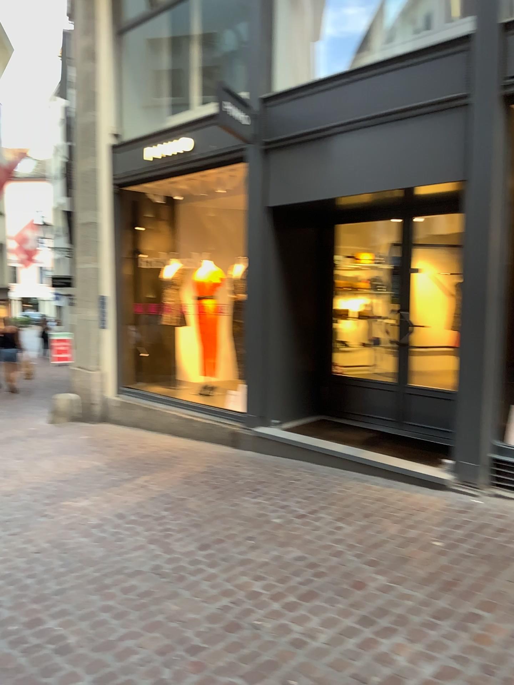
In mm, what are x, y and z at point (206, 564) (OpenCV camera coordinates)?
(-276, 1275, 3166)

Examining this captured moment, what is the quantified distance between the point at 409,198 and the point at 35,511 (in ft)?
12.1

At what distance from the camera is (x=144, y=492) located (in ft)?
14.6

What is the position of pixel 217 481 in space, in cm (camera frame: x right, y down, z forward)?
(-32, 120, 466)

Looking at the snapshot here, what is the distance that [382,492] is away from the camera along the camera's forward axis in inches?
165

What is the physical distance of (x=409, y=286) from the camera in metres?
4.53

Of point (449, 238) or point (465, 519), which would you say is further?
point (449, 238)

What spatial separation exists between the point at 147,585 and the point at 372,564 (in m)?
1.19

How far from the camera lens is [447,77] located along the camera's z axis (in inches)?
164

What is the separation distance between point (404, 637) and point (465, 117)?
3.38 meters

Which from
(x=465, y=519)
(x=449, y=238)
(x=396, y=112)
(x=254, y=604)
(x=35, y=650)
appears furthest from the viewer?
(x=396, y=112)

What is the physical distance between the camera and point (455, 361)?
164 inches

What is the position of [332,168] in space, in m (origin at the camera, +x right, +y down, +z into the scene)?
(0.66, -1.45, 4.97)

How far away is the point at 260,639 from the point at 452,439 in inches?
94.7

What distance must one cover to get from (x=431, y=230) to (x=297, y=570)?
2.66 m

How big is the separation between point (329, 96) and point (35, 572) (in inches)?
166

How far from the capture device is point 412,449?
4781 mm

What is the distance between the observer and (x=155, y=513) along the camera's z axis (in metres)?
3.99

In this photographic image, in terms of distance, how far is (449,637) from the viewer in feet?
7.74

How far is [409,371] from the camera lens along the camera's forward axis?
4.62 meters

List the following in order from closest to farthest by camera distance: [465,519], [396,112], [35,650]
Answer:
[35,650] → [465,519] → [396,112]

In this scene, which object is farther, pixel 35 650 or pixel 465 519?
pixel 465 519
